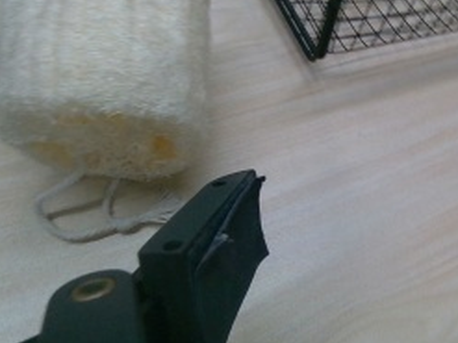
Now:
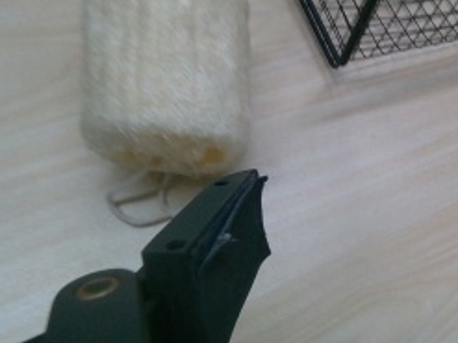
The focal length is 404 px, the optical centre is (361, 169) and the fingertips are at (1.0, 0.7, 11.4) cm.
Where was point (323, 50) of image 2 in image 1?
[300, 45]
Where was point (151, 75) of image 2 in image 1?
[73, 43]
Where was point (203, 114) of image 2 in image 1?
[139, 88]
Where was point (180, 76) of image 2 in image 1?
[111, 45]
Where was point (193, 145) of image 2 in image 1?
[132, 131]
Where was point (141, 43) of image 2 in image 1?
[64, 8]
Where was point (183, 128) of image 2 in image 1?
[113, 105]
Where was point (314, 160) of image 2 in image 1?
[293, 161]
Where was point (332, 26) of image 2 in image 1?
[308, 19]
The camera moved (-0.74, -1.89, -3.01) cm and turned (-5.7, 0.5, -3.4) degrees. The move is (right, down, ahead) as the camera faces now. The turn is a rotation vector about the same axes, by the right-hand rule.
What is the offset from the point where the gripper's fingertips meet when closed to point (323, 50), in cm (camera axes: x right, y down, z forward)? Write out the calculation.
Same point in image 1: (300, 45)
Lens distortion: small
Corrected for the turn = (300, 45) rotated by (5.7, -0.5, 3.4) degrees = (303, -4)
Disparity in y = -4 - 50 = -54 px
Pixels from centre = -4 - 169 = -173 px
Depth = (focal length * move down - pixels from centre * move ahead) / disparity = (404 * (-1.89) - (-173) * (-3.01)) / (-54) = (-763.56 - 520.73) / (-54) = -1284.29 / (-54) = 23.8 cm
Right of the camera = (x - centre x) * depth / focal length = (323 - 361) * 23.8 / 404 = -2.2 cm
Down from the camera = (y - centre y) * depth / focal length = (50 - 169) * 23.8 / 404 = -7.0 cm
From the fingertips = (right, down, depth) - fingertips = (-2.2, -7.0, 23.8) - (1.0, 0.7, 11.4) = (-3.2, -7.7, 12.4) cm
Is that point where the fingertips would close? no
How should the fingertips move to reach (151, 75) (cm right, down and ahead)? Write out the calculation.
Same point in image 1: (73, 43)
Lens distortion: small
Corrected for the turn = (73, 43) rotated by (5.7, -0.5, 3.4) degrees = (66, -22)
Disparity in y = -22 - 75 = -97 px
Pixels from centre = -22 - 169 = -191 px
Depth = (focal length * move down - pixels from centre * move ahead) / disparity = (404 * (-1.89) - (-191) * (-3.01)) / (-97) = (-763.56 - 574.91) / (-97) = -1338.47 / (-97) = 13.8 cm
Right of the camera = (x - centre x) * depth / focal length = (151 - 361) * 13.8 / 404 = -7.2 cm
Down from the camera = (y - centre y) * depth / focal length = (75 - 169) * 13.8 / 404 = -3.2 cm
From the fingertips = (right, down, depth) - fingertips = (-7.2, -3.2, 13.8) - (1.0, 0.7, 11.4) = (-8.2, -3.9, 2.4) cm
Is that point where the fingertips would close? no
